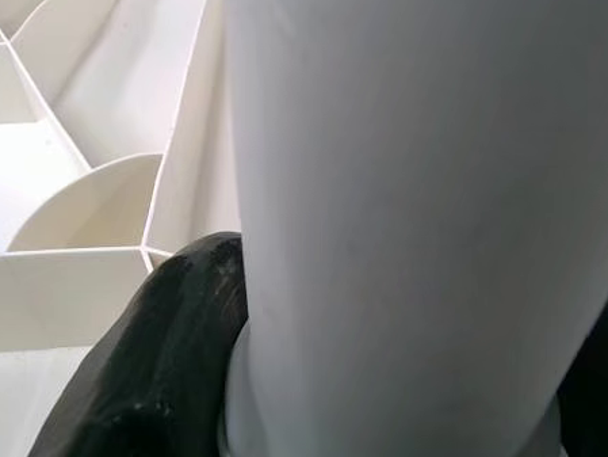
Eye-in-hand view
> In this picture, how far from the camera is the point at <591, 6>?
3.9 centimetres.
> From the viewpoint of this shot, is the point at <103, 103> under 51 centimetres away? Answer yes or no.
Yes.
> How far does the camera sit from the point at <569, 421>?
6.1 centimetres.
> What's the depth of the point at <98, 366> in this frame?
6.1 centimetres.
